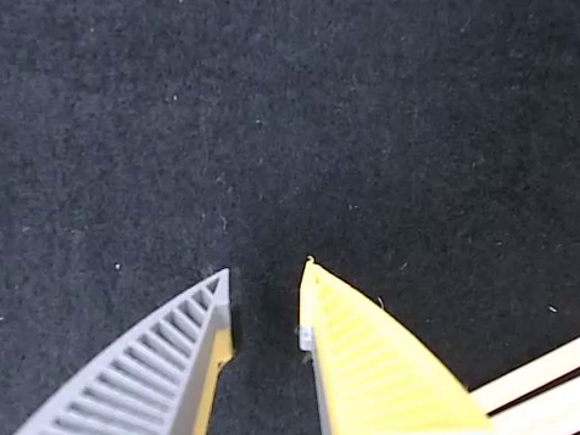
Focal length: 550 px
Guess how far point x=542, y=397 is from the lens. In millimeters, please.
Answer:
136 millimeters
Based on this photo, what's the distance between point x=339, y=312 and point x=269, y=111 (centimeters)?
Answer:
5.2 centimeters
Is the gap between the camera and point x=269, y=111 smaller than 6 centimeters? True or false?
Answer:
false
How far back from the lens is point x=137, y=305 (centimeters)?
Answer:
13.6 centimeters
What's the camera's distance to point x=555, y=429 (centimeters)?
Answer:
13.6 centimeters
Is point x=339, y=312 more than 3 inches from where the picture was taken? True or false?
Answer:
true
